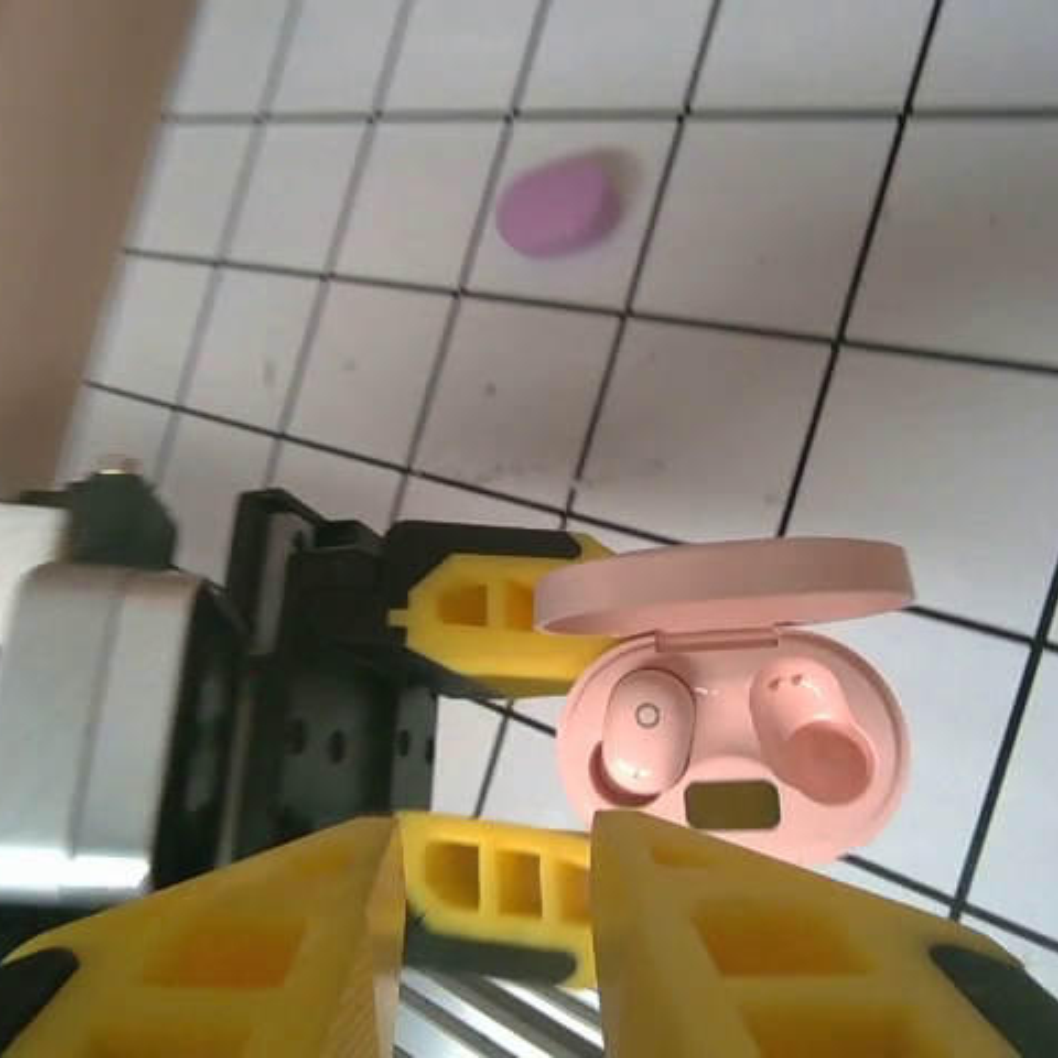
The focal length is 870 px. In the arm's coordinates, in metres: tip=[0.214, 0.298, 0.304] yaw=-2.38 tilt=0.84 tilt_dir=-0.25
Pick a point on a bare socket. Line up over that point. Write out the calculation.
Bare socket: pixel (821, 739)
Spot straight below the gripper: (697, 808)
Gap right in the image ≈ 0.019 m
Gap up in the image ≈ 0.011 m
Image right, in the arm's axes = (cos(yaw), sin(yaw)) = (cos(-2.38), sin(-2.38)) = (-0.724, -0.690)
Image up, in the arm's axes = (-sin(yaw), cos(yaw)) = (0.690, -0.724)
Move = gap right × image right + gap up × image up = 0.019 × (-0.724, -0.690) + 0.011 × (0.690, -0.724) = (-0.006, -0.021) m
New position = tip + move = (0.214, 0.298) + (-0.006, -0.021) = (0.208, 0.277) m
Length of the move = √((-0.006)² + (-0.021)²) = 0.022 m
Already lined up (within 0.02 m)? 0.022 ≥ 0.02, so no
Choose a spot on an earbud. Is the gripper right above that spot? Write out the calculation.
Earbud: pixel (640, 732)
Spot straight below the gripper: (697, 808)
Gap right in the image ≈ -0.007 m
Gap up in the image ≈ 0.013 m
Image right, in the arm's axes = (cos(yaw), sin(yaw)) = (cos(-2.38), sin(-2.38)) = (-0.724, -0.690)
Image up, in the arm's axes = (-sin(yaw), cos(yaw)) = (0.690, -0.724)
Move = gap right × image right + gap up × image up = -0.007 × (-0.724, -0.690) + 0.013 × (0.690, -0.724) = (0.014, -0.005) m
New position = tip + move = (0.214, 0.298) + (0.014, -0.005) = (0.228, 0.293) m
Length of the move = √(0.014² + (-0.005)²) = 0.015 m
Lined up (within 0.02 m)? 0.015 < 0.02, so yes
